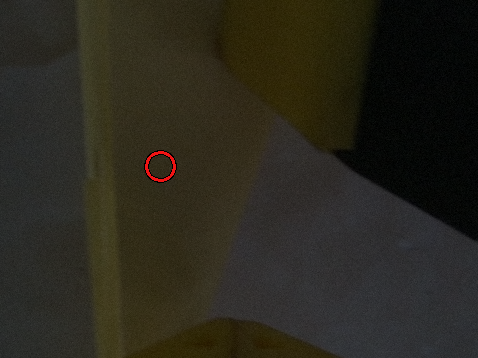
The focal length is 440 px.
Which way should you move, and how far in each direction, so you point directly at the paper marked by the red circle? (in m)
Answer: 0.016 to the left, then 0.033 up
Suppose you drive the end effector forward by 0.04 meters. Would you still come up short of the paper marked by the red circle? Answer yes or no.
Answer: no
